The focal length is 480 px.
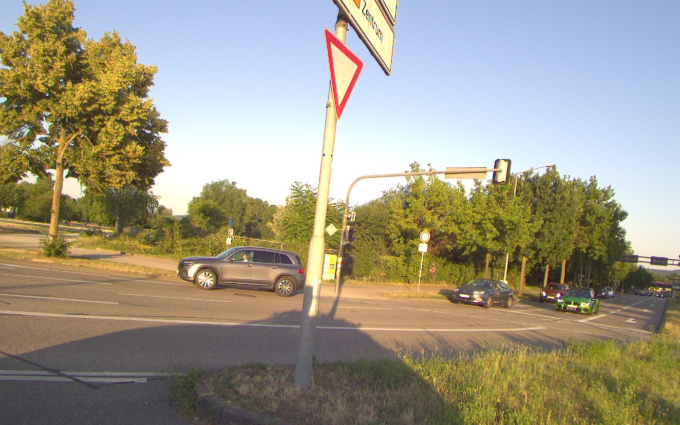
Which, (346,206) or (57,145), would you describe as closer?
(57,145)

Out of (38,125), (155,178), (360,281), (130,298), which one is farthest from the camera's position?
(360,281)

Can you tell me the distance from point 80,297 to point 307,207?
2246cm

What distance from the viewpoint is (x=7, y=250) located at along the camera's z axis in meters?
20.9

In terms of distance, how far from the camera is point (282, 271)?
57.0 ft

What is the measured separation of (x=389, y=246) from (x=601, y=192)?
32.5m

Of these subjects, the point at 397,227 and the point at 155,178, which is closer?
the point at 155,178

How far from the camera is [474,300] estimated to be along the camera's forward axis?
79.5 ft

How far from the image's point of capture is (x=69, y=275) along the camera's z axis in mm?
15598

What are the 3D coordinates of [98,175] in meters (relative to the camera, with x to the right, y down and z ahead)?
(-9.68, -1.39, 19.28)

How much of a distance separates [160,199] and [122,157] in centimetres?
3294

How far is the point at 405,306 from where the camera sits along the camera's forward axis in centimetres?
1971

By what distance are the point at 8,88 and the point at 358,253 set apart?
69.8ft

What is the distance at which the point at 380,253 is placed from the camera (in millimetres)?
40258

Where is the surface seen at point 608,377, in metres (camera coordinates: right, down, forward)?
(4.01, 2.37, 7.05)

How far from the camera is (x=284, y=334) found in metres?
9.08

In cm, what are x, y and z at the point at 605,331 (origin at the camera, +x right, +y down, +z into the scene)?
(1028, 444, 1848)

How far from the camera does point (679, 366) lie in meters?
9.12

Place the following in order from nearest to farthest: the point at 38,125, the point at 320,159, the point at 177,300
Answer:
1. the point at 320,159
2. the point at 177,300
3. the point at 38,125

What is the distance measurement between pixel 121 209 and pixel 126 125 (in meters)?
30.0

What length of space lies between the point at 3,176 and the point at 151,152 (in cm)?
592

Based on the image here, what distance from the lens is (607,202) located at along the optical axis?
5666 centimetres

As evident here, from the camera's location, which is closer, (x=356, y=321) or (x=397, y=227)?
(x=356, y=321)
